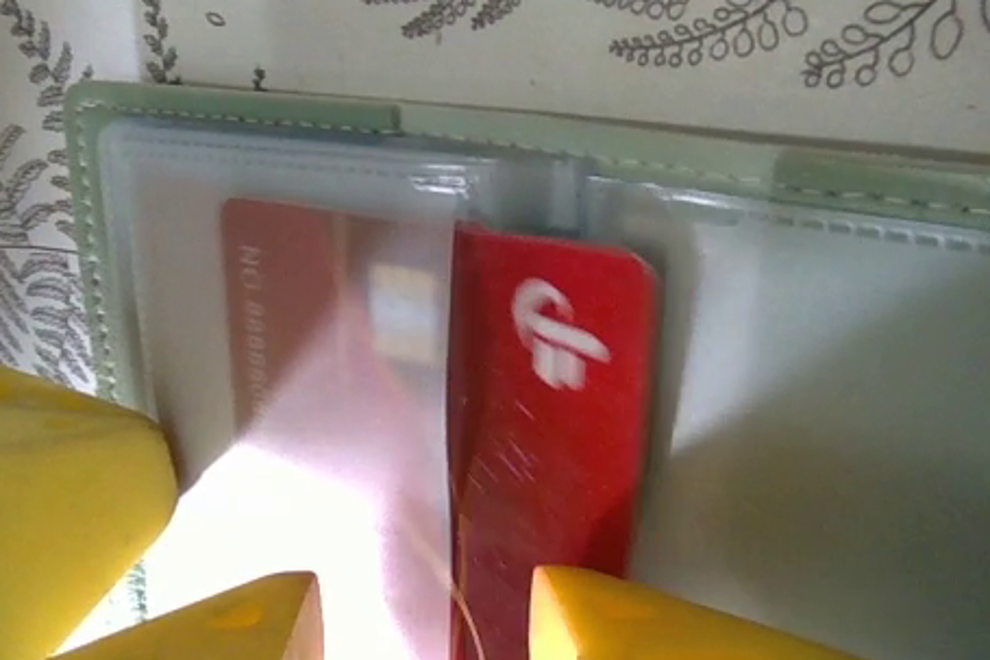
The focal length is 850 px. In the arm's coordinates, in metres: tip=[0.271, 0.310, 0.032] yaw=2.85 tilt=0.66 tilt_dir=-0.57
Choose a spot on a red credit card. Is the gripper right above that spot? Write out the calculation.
Red credit card: pixel (553, 397)
Going straight down, the gripper lands at: (484, 561)
Error right in the image: about 0.009 m
Error up in the image: about 0.023 m
Image right, in the arm's axes = (cos(yaw), sin(yaw)) = (cos(2.85), sin(2.85)) = (-0.958, 0.287)
Image up, in the arm's axes = (-sin(yaw), cos(yaw)) = (-0.287, -0.958)
Move = error right * image right + error up * image up = 0.009 * (-0.958, 0.287) + 0.023 * (-0.287, -0.958) = (-0.015, -0.019) m
New position = tip + move = (0.271, 0.310) + (-0.015, -0.019) = (0.256, 0.291) m
Length of the move = sqrt((-0.015)^2 + (-0.019)^2) = 0.024 m
Lined up (within 0.02 m)? 0.024 >= 0.02, so no
